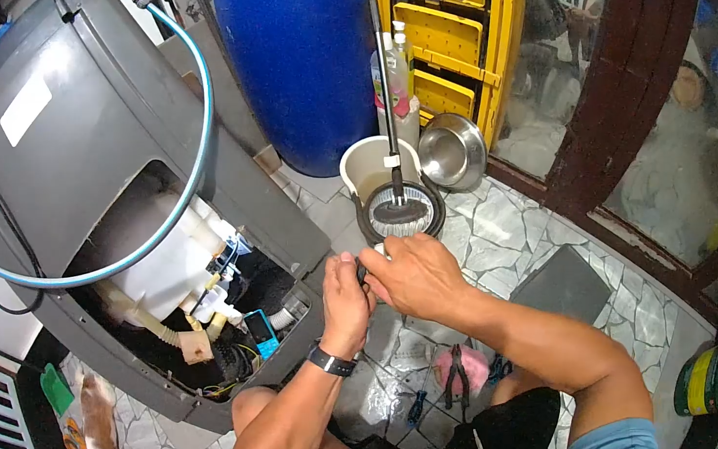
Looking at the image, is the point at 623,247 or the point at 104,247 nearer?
the point at 104,247

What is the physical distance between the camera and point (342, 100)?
35.96 inches

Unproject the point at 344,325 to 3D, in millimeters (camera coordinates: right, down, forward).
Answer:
(-17, 123, 350)

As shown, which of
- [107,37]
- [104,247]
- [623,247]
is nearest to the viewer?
[107,37]

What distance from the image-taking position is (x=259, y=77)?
78.9 cm

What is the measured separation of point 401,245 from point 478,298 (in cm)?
11.6

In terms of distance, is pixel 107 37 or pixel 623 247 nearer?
pixel 107 37

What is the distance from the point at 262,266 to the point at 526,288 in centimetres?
86.9

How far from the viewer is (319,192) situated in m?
1.210

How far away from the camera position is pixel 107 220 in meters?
0.407

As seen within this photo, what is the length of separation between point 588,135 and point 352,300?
2.840ft

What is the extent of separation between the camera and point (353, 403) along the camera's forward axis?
0.785m

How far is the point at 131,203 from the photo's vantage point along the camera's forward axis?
0.428 meters

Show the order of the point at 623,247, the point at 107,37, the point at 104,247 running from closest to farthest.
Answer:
the point at 107,37, the point at 104,247, the point at 623,247

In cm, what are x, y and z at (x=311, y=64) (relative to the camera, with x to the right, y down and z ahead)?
(-13.8, -46.1, 77.4)

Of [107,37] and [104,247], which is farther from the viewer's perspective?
[104,247]

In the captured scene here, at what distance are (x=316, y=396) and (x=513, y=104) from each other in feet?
4.753

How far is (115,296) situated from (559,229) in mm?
1333

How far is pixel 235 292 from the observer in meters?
0.700

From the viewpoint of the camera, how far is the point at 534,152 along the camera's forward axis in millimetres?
1090

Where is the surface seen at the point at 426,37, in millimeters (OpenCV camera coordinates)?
(223, -600, 820)

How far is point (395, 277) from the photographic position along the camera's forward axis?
343 mm

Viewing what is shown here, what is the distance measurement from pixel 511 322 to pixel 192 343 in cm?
55.9
